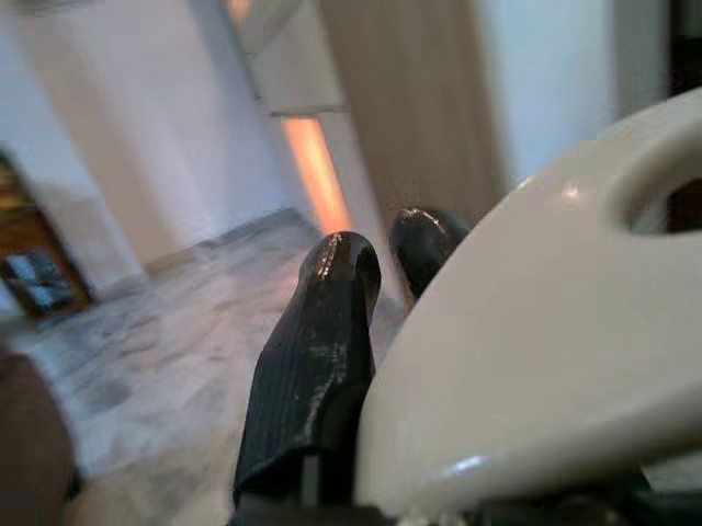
Depth estimate for the surface at column 547, row 480, please.
[A] 6.5 cm
[B] 14.2 cm
[C] 67.9 cm
[D] 31.1 cm

A

depth of the surface at column 613, row 66
[A] 58.1 cm
[B] 91.0 cm

B

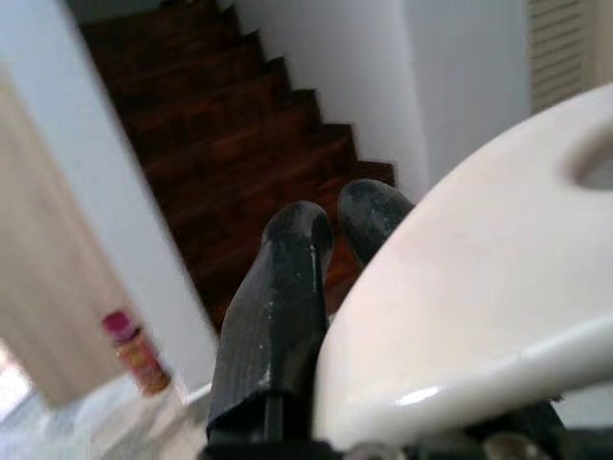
Depth estimate for the surface at column 443, row 399, please.
[A] 6.8 cm
[B] 3.5 cm

A

depth of the surface at column 401, row 339
[A] 3.9 cm
[B] 1.9 cm
[C] 8.1 cm
[D] 16.8 cm

C

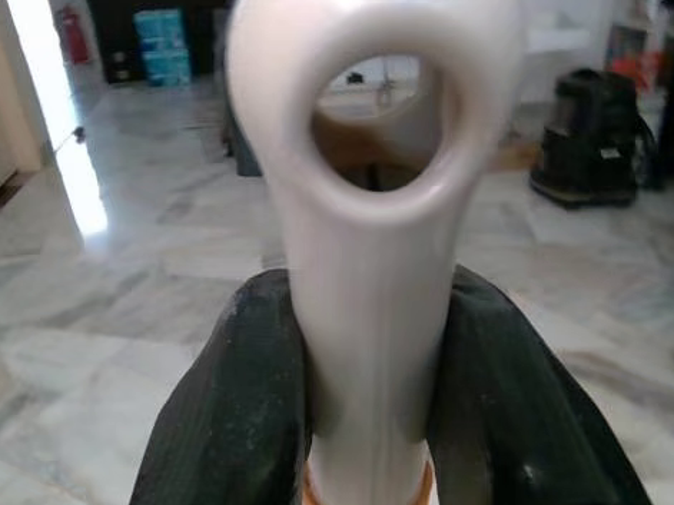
Depth estimate for the surface at column 372, row 428, please.
[A] 8.4 cm
[B] 16.4 cm

A

depth of the surface at column 20, row 409
[A] 71.9 cm
[B] 191.1 cm
[C] 117.2 cm
[D] 311.5 cm

C

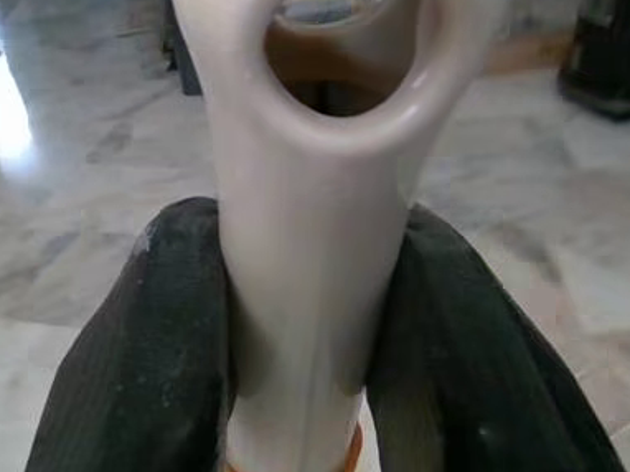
Depth estimate for the surface at column 263, row 411, please.
[A] 9.2 cm
[B] 15.4 cm

A

depth of the surface at column 518, row 324
[A] 4.7 cm
[B] 7.7 cm
[C] 12.5 cm

B

